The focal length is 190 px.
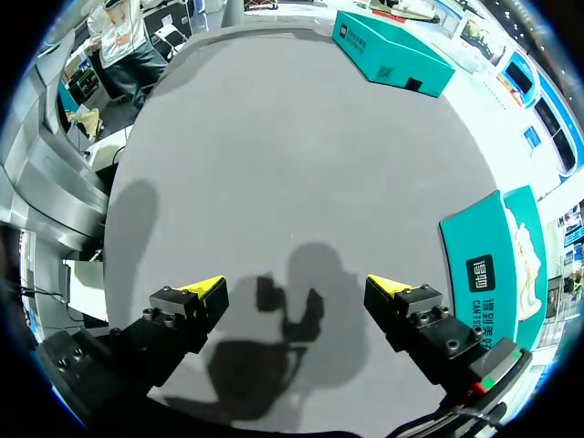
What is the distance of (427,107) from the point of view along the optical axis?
0.41m

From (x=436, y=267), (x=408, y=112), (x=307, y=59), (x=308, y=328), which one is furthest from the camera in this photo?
(x=307, y=59)

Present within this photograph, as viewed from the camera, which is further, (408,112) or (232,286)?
(408,112)

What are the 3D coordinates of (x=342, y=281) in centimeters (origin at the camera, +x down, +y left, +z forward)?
(9.5, -6.1, 23.9)

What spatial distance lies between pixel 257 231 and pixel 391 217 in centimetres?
20.3

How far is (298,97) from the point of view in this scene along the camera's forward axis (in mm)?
360

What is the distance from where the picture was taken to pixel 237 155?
0.974 ft

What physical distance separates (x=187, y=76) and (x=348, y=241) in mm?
585

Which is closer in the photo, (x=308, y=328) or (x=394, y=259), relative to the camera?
(x=308, y=328)

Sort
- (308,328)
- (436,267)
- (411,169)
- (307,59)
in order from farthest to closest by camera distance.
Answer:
1. (307,59)
2. (411,169)
3. (436,267)
4. (308,328)

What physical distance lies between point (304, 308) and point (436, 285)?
0.727 feet

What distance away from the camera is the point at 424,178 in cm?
31.0

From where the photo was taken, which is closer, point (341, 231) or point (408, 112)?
point (341, 231)

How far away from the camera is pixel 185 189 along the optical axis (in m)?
0.27

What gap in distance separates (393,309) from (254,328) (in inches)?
7.78

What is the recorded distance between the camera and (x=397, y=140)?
0.34 metres

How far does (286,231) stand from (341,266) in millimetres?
88

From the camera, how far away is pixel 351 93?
1.252 ft

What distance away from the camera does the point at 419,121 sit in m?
0.37

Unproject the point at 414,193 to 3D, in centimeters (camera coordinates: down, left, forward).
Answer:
(-2.8, -20.9, 29.5)

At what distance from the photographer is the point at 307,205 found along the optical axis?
10.79 inches

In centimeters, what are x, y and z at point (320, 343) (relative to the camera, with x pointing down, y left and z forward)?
(17.4, -3.2, 20.7)

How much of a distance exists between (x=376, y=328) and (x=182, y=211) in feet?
1.08
